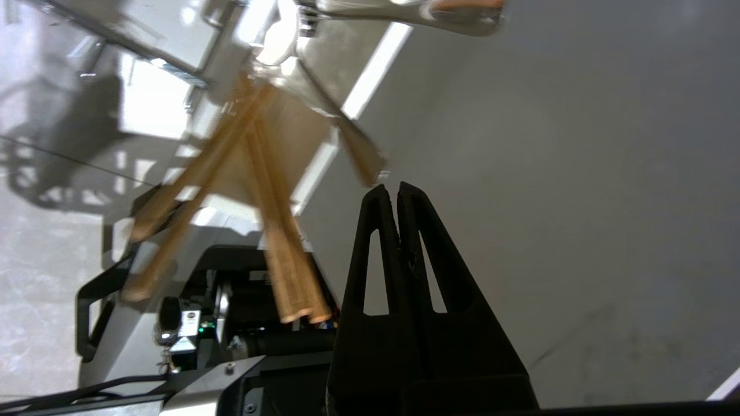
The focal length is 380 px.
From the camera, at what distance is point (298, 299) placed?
176 millimetres

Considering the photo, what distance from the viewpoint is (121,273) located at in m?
0.599

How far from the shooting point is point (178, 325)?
0.464 meters

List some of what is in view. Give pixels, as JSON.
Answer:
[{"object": "blurry chopsticks", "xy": [277, 231]}]

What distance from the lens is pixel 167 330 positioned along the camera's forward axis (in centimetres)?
45.1

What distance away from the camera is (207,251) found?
60.5cm

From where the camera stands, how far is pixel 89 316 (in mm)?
606

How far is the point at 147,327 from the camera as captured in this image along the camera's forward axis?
608mm
